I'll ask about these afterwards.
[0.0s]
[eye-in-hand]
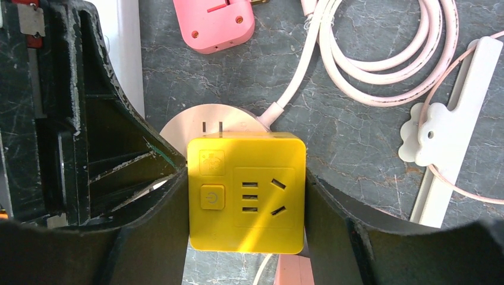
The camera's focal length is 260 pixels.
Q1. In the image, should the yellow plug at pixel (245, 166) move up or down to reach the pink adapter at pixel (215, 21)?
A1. Up.

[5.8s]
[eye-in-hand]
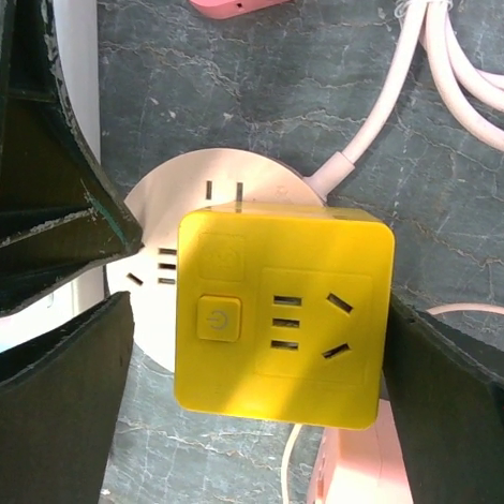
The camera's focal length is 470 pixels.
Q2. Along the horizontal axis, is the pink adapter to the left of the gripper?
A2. No.

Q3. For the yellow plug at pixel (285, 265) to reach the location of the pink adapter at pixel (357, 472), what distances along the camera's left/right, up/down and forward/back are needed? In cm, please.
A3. Right by 2.8 cm, then down by 7.5 cm, then forward by 3.8 cm.

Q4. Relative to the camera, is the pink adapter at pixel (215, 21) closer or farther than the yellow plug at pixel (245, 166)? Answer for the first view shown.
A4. Farther.

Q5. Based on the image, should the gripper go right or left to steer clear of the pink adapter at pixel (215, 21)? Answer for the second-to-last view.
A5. Right.

